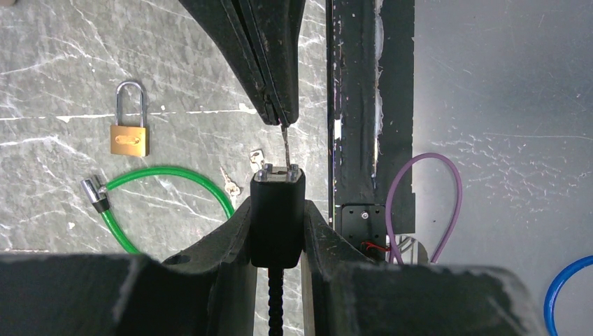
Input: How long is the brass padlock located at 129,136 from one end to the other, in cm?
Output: That's around 11.5 centimeters.
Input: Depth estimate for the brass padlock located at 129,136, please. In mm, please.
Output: I'd estimate 465 millimeters.
